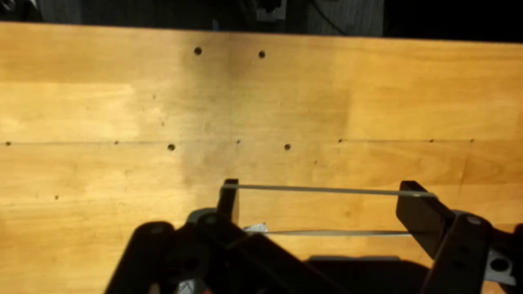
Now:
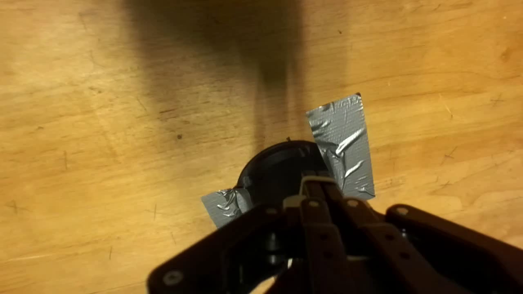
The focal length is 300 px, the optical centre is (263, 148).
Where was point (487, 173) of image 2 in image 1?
hidden
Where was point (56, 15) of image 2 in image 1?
[115, 169]
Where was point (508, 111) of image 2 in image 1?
[357, 245]
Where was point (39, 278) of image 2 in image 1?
out of view
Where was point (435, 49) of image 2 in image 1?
[307, 206]
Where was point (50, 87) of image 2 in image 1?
[99, 200]
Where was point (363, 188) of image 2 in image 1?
hidden
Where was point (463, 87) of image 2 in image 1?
[326, 228]
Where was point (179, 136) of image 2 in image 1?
hidden
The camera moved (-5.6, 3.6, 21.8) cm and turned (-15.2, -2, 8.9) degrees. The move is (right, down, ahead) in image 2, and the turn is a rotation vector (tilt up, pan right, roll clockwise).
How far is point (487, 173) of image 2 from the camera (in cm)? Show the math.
Same point in image 1: hidden, so can't triangulate
Depth ≈ 33.6 cm
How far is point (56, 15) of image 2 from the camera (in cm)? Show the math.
Same point in image 1: (115, 169)
Lens distortion: small
Without the rotation = (115, 169) rotated by (15.2, 2, -8.9) degrees = (126, 111)
Parallax in y = 111 - 15 = 96 px
Pixels from centre = 111 - 148 = -37 px
Depth = (focal length · move down - pixels from centre · move ahead) / parallax = (300 · 3.6 - (-37) · 21.8) / 96 = (1080 - (-806.6)) / 96 = 1886.6 / 96 = 19.7 cm
